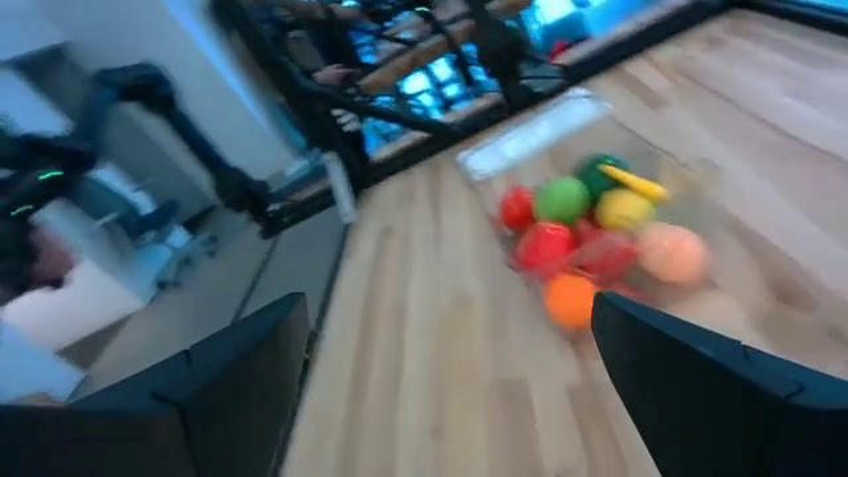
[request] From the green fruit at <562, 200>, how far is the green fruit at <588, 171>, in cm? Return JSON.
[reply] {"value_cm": 4.7}
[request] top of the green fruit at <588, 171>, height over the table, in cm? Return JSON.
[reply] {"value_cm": 6.4}
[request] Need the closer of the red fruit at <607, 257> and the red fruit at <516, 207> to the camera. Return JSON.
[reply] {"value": "red fruit at <607, 257>"}
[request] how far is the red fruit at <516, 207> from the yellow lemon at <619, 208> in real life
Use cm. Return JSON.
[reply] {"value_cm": 12.3}
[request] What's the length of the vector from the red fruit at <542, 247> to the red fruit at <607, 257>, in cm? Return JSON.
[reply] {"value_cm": 6.3}
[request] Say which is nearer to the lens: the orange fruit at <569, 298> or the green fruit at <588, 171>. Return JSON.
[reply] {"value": "orange fruit"}
